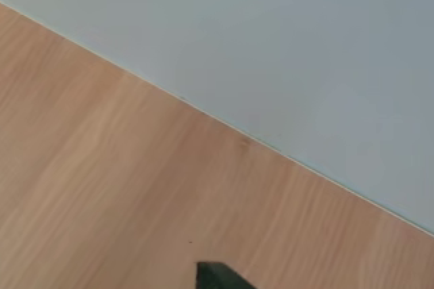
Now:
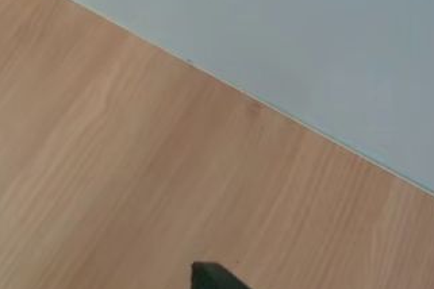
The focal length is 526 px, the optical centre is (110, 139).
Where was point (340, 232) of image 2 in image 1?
[328, 265]
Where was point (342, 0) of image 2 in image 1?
[325, 44]
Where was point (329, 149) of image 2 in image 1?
[316, 183]
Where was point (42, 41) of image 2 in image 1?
[38, 78]
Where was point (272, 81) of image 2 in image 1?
[260, 118]
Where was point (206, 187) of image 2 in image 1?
[198, 220]
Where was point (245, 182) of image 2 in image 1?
[236, 216]
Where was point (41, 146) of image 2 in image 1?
[37, 181]
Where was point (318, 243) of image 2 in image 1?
[307, 276]
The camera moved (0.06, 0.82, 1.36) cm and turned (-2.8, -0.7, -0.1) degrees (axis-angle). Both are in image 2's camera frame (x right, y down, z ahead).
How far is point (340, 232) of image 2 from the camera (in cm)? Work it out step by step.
Match in image 1: (328, 265)
Lens distortion: small
Corrected for the turn = (328, 265) rotated by (2.8, 0.7, 0.1) degrees = (333, 239)
Shift in x = 333 - 340 = -7 px, too small to triangulate
Depth by eye ≈ 42.1 cm
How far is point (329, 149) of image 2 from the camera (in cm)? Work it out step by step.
Match in image 1: (316, 183)
Lens distortion: small
Corrected for the turn = (316, 183) rotated by (2.8, 0.7, 0.1) degrees = (323, 158)
Shift in y = 158 - 149 = 9 px, too small to triangulate
Depth by eye ≈ 45.4 cm
